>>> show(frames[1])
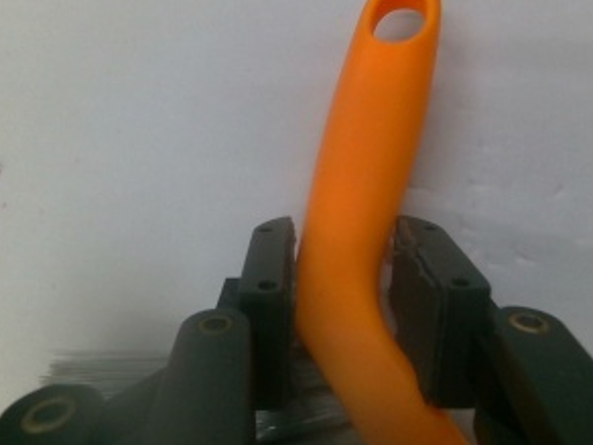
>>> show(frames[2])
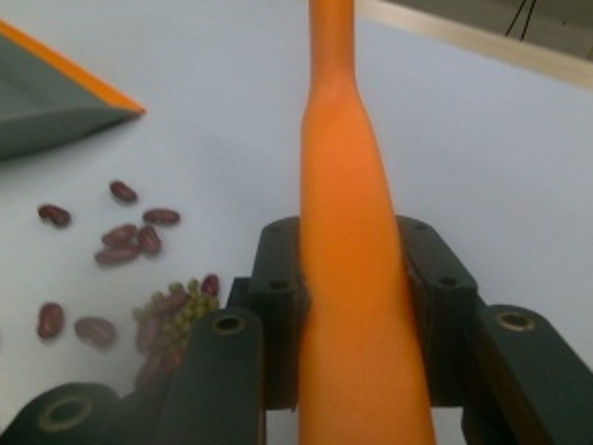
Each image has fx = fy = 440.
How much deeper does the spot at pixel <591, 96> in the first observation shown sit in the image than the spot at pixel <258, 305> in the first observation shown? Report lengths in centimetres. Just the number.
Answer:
5
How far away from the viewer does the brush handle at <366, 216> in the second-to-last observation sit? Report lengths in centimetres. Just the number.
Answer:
9
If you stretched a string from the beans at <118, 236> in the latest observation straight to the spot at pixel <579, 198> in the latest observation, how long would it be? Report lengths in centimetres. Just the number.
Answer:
22
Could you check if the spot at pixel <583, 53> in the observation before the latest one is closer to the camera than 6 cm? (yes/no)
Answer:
No.
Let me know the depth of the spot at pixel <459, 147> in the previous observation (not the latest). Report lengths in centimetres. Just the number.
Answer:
12
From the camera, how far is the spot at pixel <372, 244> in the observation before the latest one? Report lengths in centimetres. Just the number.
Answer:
9
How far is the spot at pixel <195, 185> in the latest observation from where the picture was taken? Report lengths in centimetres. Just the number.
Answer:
21
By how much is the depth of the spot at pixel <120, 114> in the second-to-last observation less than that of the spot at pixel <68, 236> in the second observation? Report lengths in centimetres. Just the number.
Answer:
3
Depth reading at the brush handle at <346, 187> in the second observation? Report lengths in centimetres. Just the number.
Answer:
9
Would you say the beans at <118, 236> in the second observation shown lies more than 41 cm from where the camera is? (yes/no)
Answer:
No.
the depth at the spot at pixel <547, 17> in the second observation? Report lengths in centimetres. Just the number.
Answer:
118
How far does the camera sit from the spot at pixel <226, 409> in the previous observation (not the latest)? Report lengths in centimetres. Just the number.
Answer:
5
